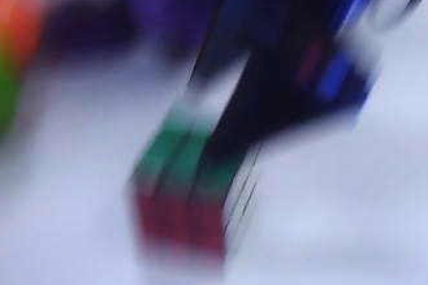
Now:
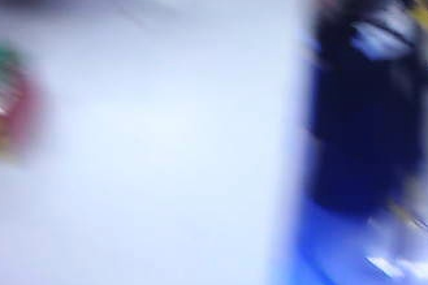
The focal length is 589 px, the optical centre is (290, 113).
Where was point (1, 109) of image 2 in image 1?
hidden
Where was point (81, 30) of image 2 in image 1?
hidden
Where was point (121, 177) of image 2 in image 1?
[343, 220]
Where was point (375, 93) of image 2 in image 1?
out of view
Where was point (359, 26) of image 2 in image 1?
out of view
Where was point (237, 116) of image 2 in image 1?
out of view
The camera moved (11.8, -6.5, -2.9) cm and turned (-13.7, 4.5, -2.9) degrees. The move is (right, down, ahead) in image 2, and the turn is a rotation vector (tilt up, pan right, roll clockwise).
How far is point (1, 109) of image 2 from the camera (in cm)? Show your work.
Same point in image 1: hidden, so can't triangulate
Estimated depth ≈ 38.8 cm
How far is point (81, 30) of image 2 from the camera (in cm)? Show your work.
Same point in image 1: hidden, so can't triangulate
Estimated depth ≈ 48.9 cm
